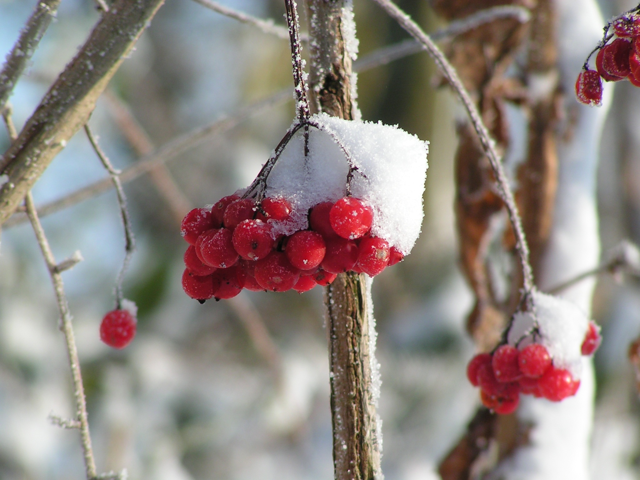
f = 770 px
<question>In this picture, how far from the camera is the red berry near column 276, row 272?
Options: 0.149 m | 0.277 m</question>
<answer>0.149 m</answer>
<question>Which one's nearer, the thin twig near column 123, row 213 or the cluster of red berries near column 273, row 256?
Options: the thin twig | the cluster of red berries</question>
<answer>the cluster of red berries</answer>
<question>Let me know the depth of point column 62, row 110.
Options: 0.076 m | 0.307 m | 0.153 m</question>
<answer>0.153 m</answer>
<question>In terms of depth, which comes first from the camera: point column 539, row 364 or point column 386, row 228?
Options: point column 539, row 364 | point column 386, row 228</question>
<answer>point column 386, row 228</answer>
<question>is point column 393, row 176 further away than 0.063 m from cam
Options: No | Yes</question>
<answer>Yes</answer>
